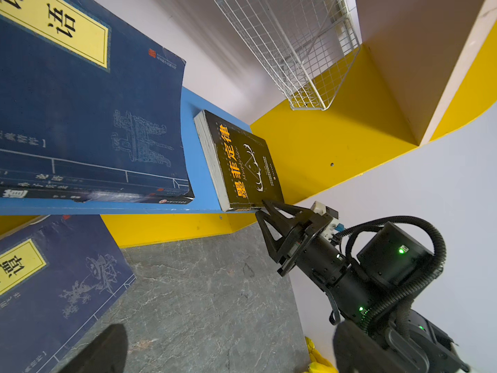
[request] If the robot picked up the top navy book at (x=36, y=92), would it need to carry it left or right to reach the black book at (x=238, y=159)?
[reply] right
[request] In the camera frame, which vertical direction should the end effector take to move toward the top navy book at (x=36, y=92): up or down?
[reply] up
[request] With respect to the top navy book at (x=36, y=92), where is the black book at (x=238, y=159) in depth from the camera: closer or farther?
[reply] farther
